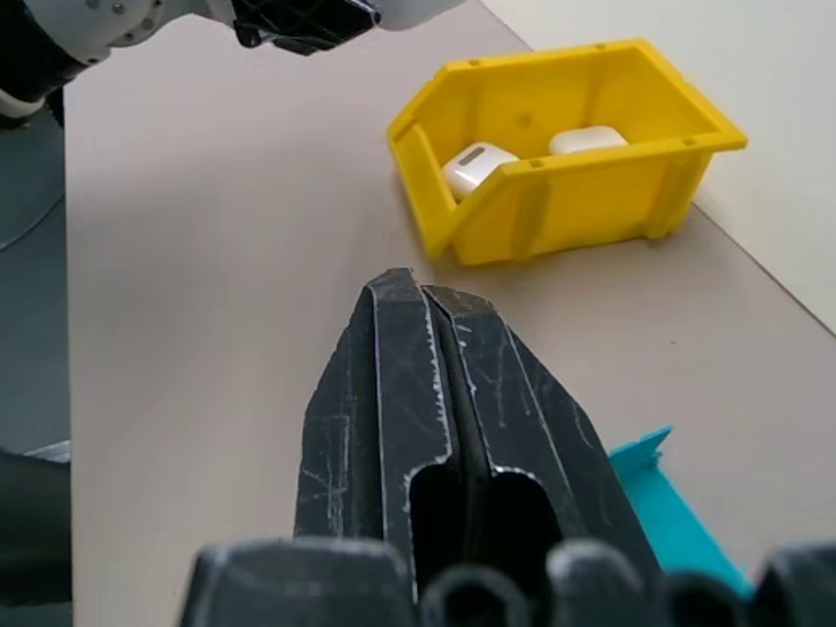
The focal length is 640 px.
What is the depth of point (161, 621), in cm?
26.2
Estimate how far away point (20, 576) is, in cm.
49.2
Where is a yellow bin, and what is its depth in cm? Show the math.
Position in the image: (545, 203)
Endpoints: (402, 174), (730, 123)
Size in pixels = √((730 − 402)² + (174 − 123)²) = 332 px
Real size ≈ 19.2 cm
Depth = focal length × real size ÷ size in pixels = 640 × 19.2 ÷ 332 = 37.0 cm
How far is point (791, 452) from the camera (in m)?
0.302
